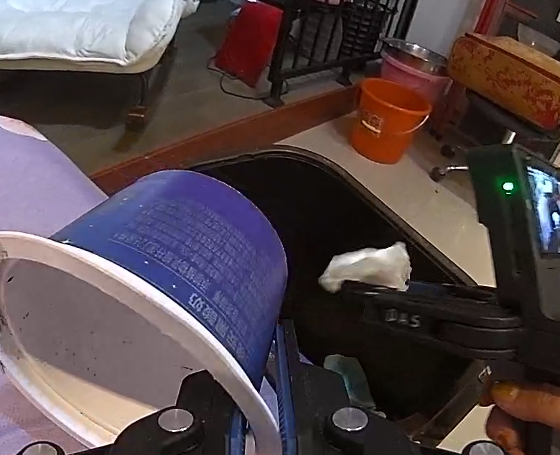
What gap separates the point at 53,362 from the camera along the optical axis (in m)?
0.124

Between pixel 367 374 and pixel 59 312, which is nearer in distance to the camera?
pixel 59 312

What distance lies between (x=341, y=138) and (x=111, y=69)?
1.030 m

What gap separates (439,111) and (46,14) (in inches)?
67.35

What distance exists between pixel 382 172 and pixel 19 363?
1630 millimetres

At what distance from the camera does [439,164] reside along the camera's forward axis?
181.3 cm

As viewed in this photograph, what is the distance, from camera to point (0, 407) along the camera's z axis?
158 mm

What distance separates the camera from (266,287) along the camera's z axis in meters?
0.107

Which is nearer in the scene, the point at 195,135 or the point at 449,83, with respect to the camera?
the point at 195,135

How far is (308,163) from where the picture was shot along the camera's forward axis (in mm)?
451

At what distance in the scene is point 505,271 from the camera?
0.589ft

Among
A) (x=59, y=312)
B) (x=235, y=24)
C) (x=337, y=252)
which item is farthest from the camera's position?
(x=235, y=24)

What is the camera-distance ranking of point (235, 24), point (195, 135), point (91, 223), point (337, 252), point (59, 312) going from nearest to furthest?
1. point (91, 223)
2. point (59, 312)
3. point (337, 252)
4. point (195, 135)
5. point (235, 24)

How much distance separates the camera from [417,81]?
1.788 meters

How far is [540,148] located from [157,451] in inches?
75.27

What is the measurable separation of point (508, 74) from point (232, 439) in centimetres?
156.8

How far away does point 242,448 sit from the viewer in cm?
7.7

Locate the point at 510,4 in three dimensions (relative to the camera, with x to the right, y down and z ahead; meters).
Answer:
(1.019, -0.964, 1.559)

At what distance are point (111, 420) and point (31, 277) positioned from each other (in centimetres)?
5.3

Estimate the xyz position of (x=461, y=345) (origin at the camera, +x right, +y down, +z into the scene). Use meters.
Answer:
(0.081, 0.052, 0.180)

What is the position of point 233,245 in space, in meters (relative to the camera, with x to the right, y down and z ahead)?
(-0.011, 0.004, 0.103)

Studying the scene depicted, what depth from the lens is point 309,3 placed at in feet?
4.657
